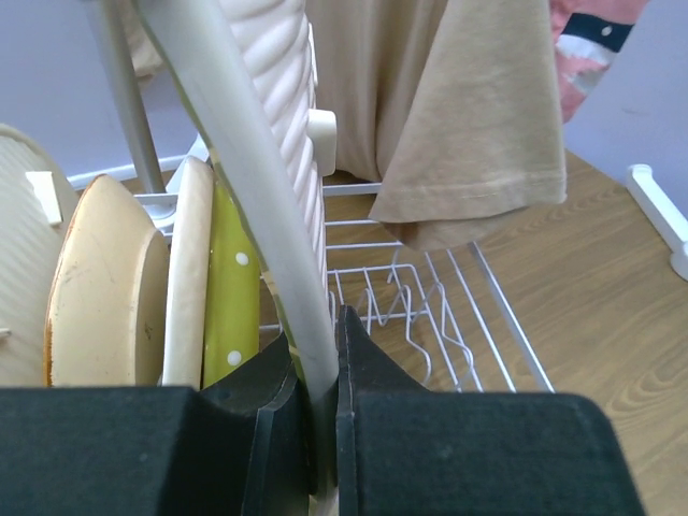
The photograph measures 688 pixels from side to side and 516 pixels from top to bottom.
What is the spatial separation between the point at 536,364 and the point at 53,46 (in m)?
0.570

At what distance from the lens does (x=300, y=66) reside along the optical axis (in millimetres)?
83

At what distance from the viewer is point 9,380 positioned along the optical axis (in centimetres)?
18.8

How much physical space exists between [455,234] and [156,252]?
7.28 inches

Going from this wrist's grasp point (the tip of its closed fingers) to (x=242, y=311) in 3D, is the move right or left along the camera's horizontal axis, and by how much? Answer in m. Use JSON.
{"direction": "left", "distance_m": 0.043}

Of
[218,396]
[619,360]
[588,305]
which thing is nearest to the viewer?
[218,396]

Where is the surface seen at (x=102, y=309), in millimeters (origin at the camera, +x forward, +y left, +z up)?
(192, 112, -21)

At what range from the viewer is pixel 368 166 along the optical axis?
457 mm

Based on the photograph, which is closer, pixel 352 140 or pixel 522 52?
pixel 522 52

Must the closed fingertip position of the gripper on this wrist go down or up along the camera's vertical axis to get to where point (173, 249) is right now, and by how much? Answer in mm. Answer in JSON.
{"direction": "up", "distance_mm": 24}

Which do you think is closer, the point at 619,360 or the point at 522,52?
the point at 522,52

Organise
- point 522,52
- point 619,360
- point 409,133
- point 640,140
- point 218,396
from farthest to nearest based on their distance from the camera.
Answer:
1. point 640,140
2. point 619,360
3. point 409,133
4. point 522,52
5. point 218,396

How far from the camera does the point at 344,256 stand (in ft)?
1.552

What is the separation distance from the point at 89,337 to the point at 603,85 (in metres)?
0.752

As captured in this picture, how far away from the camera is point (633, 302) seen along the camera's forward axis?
18.03 inches

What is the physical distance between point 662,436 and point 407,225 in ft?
0.951

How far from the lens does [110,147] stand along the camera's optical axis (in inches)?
21.86

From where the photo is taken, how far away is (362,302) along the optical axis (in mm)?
429

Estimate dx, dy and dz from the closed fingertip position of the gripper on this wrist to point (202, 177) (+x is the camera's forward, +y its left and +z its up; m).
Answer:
(0.071, 0.069, 0.063)

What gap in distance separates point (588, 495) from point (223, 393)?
6.1 cm

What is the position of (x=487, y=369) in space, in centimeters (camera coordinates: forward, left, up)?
(38.9, -13.0, -9.8)

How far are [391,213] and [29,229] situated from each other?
210 mm

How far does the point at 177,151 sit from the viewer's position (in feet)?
1.964

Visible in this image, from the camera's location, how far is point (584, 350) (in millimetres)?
410

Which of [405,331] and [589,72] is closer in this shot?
[589,72]

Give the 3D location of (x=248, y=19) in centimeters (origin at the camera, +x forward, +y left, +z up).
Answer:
(6.1, 1.4, 3.6)

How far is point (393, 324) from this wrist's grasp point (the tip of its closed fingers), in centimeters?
27.3
